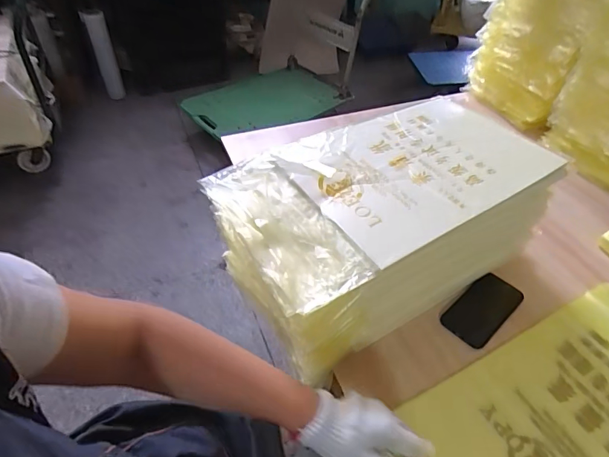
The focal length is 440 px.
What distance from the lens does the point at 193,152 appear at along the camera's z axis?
2.696 m

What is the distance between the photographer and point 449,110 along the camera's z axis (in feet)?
2.616

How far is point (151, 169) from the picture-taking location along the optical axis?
8.392 feet

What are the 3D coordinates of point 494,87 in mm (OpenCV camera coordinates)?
(551, -409, 1238)

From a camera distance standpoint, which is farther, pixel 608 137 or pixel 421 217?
pixel 608 137

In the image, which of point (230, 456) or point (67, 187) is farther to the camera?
point (67, 187)

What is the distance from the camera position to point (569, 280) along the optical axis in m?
0.790

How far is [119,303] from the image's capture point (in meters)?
0.431

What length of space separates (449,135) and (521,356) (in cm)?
37.2

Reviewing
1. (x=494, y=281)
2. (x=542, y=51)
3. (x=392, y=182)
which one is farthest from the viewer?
(x=542, y=51)

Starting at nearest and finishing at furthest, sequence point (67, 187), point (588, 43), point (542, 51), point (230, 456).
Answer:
1. point (230, 456)
2. point (588, 43)
3. point (542, 51)
4. point (67, 187)

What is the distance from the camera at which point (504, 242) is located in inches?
28.66

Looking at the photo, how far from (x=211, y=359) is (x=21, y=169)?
2.421 m

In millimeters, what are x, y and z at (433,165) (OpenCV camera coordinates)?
(199, -97, 664)

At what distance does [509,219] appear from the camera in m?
0.669

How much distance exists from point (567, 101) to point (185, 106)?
2192 mm

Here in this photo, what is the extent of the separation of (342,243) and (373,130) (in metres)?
0.267

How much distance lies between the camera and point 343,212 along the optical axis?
58.1cm

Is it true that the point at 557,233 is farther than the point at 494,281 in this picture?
Yes

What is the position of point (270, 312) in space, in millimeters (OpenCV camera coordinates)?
(-52, 131, 686)

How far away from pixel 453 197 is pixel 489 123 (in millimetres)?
217

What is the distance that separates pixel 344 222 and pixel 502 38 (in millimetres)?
920

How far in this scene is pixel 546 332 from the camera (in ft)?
2.283
